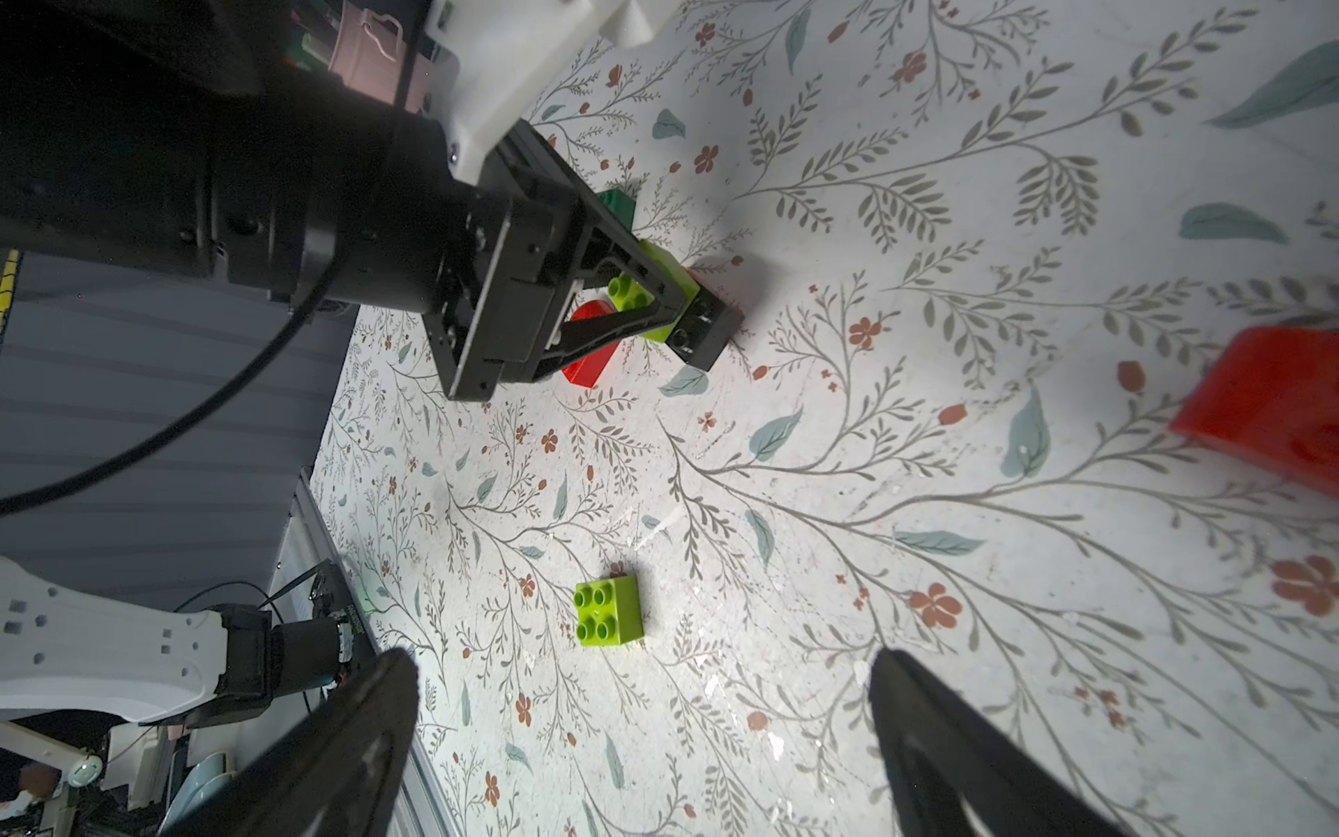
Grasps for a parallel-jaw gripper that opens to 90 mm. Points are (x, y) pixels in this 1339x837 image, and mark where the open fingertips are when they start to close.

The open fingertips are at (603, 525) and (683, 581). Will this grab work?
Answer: No

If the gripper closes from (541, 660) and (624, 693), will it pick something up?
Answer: No

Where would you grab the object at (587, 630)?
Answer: [[581, 578], [656, 642]]

